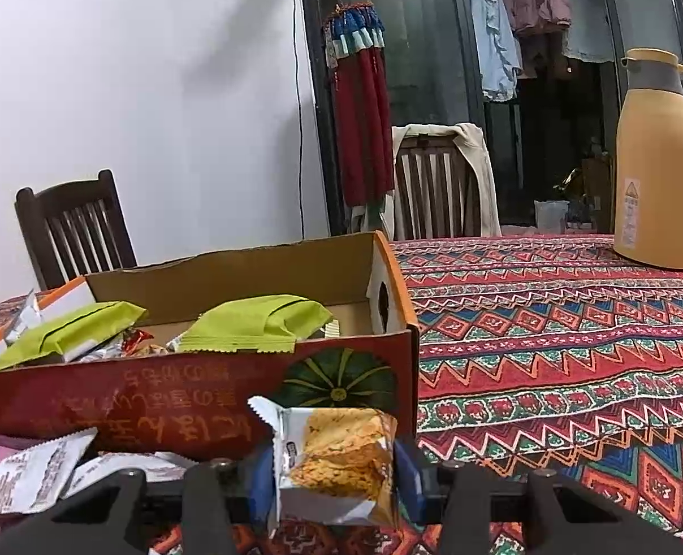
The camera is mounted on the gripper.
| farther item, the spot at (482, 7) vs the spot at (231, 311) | spot at (482, 7) |
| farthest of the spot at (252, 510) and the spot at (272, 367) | spot at (272, 367) |
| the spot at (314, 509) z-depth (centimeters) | 11 |
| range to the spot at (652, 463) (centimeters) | 16 |
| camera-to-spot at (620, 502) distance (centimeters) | 14 |
